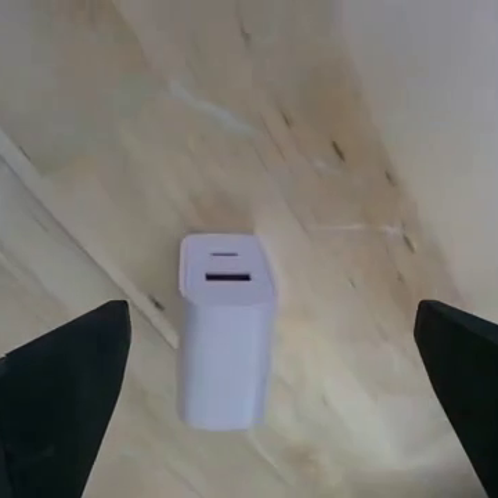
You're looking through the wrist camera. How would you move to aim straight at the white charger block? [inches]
left by 0.7; down by 0.3
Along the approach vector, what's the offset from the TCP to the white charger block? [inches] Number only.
0.4
